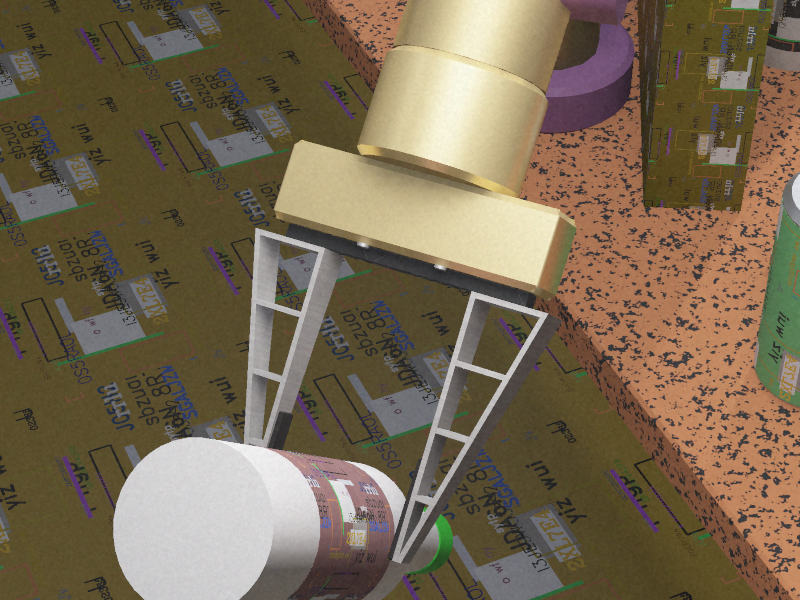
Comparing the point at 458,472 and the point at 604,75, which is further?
the point at 604,75

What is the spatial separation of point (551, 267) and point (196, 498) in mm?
172

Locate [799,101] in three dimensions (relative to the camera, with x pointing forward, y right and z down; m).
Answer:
(1.179, 0.255, -0.127)

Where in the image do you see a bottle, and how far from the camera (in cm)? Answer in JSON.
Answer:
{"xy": [262, 526], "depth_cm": 61.1}

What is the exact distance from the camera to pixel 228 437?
215.1cm

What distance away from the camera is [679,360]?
3.286 ft

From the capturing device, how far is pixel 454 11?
0.705 meters

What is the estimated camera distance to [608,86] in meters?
1.141

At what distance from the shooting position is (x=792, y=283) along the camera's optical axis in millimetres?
924

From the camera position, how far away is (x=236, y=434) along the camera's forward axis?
7.068ft

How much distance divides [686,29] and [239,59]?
1768 mm

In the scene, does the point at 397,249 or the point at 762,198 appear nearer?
the point at 397,249

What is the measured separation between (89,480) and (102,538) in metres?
0.090

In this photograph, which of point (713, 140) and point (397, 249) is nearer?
point (397, 249)

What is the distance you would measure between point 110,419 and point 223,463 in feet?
5.189

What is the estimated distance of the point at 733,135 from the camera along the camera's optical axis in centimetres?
105.9

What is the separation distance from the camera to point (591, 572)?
199.9 cm

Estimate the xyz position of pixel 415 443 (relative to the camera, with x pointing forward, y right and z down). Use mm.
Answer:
(2143, 18, 167)
